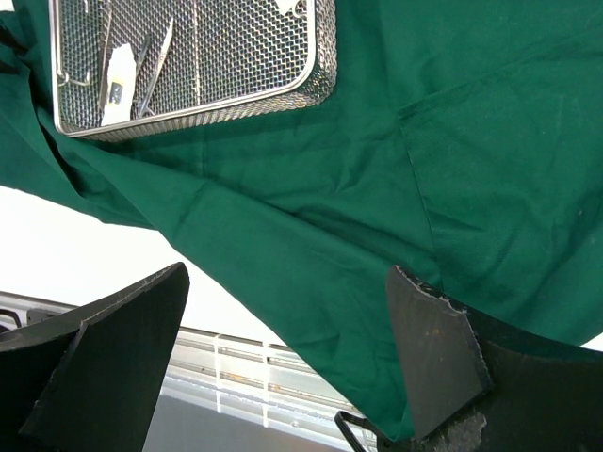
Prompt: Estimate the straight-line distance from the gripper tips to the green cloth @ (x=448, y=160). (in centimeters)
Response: About 20.8 centimeters.

